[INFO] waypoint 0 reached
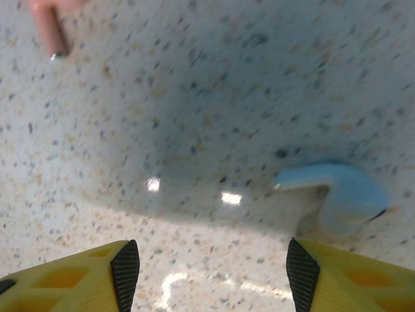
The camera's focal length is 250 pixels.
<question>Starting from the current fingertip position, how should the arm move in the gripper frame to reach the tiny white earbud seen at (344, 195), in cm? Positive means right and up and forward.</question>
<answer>(+4.5, +2.3, +0.3)</answer>
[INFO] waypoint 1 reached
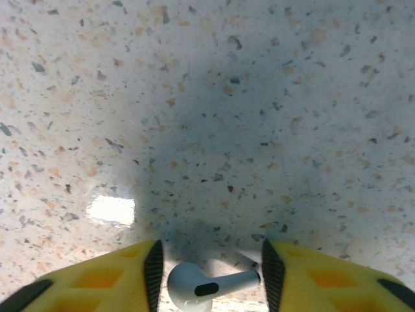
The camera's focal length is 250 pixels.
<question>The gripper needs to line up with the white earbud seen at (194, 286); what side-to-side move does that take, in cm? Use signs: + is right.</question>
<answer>-0.6</answer>
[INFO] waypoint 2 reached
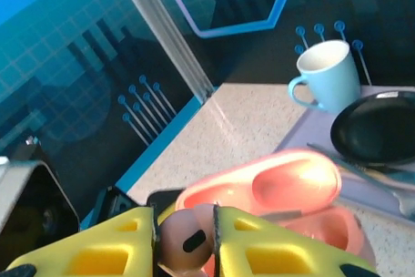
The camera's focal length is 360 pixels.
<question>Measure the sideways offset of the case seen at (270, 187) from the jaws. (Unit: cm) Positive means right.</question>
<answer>+3.0</answer>
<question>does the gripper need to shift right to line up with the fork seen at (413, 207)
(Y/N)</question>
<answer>Y</answer>
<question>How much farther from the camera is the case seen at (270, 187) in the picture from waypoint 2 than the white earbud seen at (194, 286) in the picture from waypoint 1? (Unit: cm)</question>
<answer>4.3</answer>
